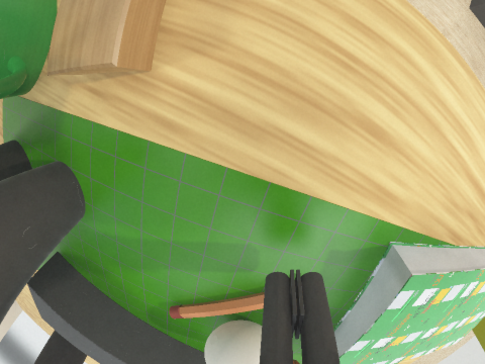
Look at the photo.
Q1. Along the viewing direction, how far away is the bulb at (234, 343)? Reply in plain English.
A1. The estimated depth of the bulb at (234, 343) from the camera is 0.105 meters.

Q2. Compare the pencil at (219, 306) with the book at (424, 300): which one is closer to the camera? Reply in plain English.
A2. Out of the pencil at (219, 306) and the book at (424, 300), closest to the camera is the book.

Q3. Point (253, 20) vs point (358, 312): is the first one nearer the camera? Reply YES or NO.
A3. YES

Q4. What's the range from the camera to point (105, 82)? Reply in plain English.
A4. The camera is separated from point (105, 82) by 0.089 meters.

